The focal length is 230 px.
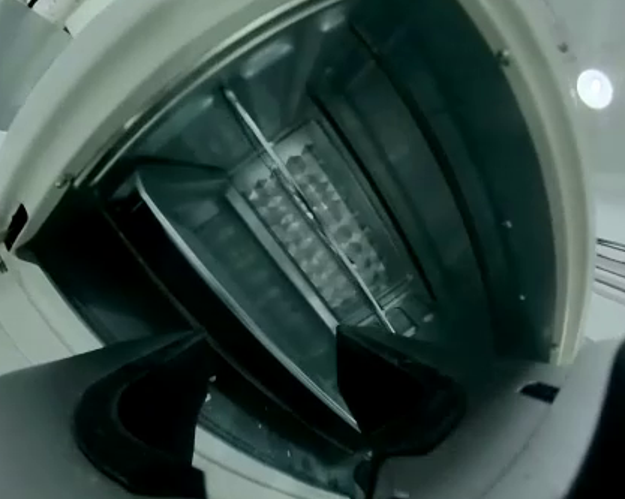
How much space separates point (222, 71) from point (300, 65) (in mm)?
57

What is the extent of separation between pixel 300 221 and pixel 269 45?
0.239 metres

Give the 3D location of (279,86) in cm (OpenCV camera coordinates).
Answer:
(-1.6, -9.2, 10.8)

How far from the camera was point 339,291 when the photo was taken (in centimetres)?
33.7

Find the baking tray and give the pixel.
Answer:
(222,289)

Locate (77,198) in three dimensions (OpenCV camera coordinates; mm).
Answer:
(-90, -17, 58)

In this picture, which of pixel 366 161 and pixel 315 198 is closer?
pixel 366 161

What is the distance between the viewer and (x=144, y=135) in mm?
59

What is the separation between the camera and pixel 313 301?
1.100ft

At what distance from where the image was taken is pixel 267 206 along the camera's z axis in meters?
0.286

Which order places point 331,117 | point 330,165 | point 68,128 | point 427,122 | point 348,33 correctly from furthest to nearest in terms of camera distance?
point 330,165, point 331,117, point 427,122, point 348,33, point 68,128

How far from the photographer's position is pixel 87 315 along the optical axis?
0.231 feet

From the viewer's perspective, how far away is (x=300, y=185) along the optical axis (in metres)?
0.282

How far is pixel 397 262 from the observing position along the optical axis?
330mm

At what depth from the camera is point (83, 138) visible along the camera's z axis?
39 mm

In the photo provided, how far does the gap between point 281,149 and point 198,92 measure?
8.46 inches

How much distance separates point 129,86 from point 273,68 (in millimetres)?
67

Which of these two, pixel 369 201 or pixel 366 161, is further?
pixel 369 201
